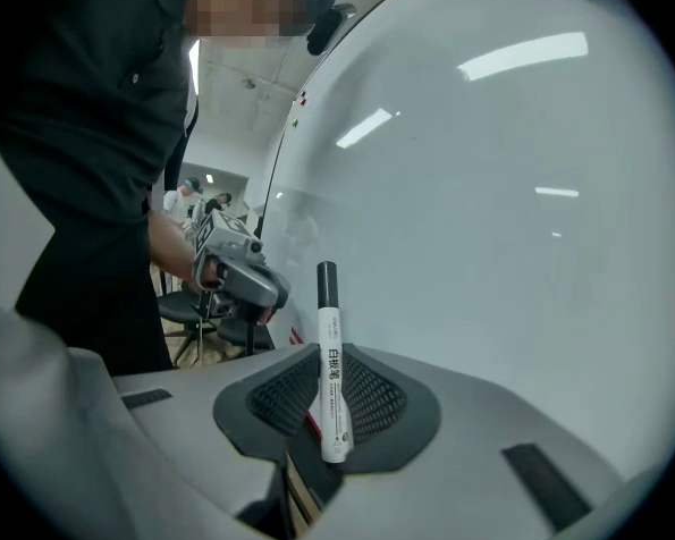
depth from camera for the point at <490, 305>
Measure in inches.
Depth: 2.9 in.

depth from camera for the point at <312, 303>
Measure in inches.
Depth: 9.5 in.

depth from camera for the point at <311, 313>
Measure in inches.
Depth: 9.5 in.

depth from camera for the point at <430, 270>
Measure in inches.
Depth: 4.2 in.

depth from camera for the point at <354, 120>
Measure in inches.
Depth: 7.8 in.

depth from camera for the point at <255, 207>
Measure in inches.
Depth: 110.0 in.

